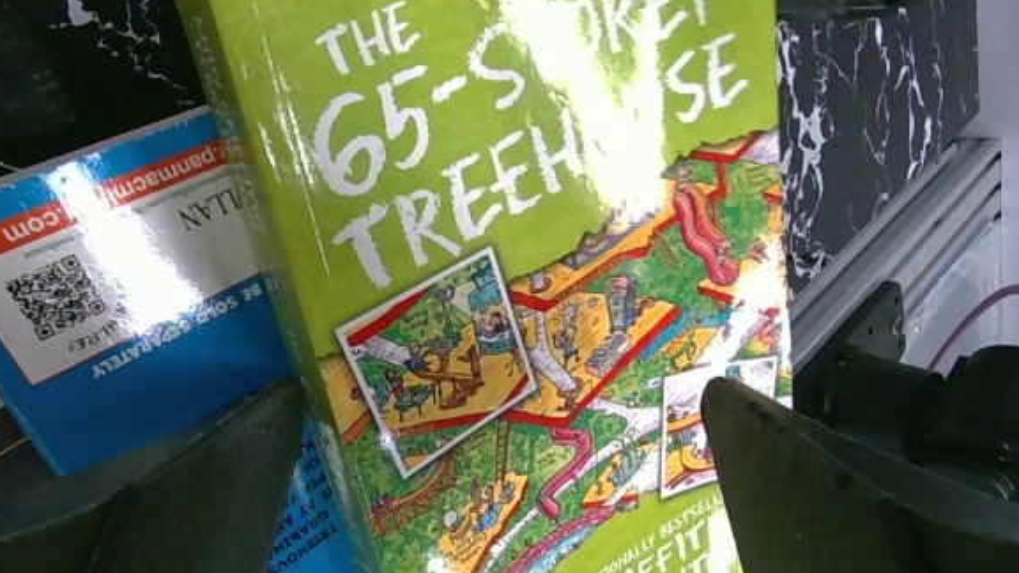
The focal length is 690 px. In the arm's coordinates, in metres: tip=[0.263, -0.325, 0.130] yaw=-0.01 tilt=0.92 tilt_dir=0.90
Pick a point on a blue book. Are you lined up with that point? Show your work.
Blue book: pixel (110, 308)
Going straight down, the gripper lands at: (492, 381)
Offset right in the image ≈ -0.069 m
Offset up in the image ≈ 0.020 m
Image right, in the arm's axes = (cos(yaw), sin(yaw)) = (cos(-0.01), sin(-0.01)) = (1.000, -0.010)
Image up, in the arm's axes = (-sin(yaw), cos(yaw)) = (0.010, 1.000)
Move = offset right × image right + offset up × image up = -0.069 × (1.000, -0.010) + 0.020 × (0.010, 1.000) = (-0.069, 0.021) m
New position = tip + move = (0.263, -0.325) + (-0.069, 0.021) = (0.194, -0.304) m
Distance to move = √((-0.069)² + 0.021²) = 0.072 m
Lined up (within 0.02 m)? 0.072 ≥ 0.02, so no
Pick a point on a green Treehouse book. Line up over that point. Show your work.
Green Treehouse book: pixel (503, 140)
Going straight down, the gripper lands at: (492, 381)
Offset right in the image ≈ 0.000 m
Offset up in the image ≈ 0.052 m
Image right, in the arm's axes = (cos(yaw), sin(yaw)) = (cos(-0.01), sin(-0.01)) = (1.000, -0.010)
Image up, in the arm's axes = (-sin(yaw), cos(yaw)) = (0.010, 1.000)
Move = offset right × image right + offset up × image up = 0.000 × (1.000, -0.010) + 0.052 × (0.010, 1.000) = (0.001, 0.052) m
New position = tip + move = (0.263, -0.325) + (0.001, 0.052) = (0.264, -0.273) m
Distance to move = √(0.001² + 0.052²) = 0.052 m
Already lined up (within 0.02 m)? 0.052 ≥ 0.02, so no
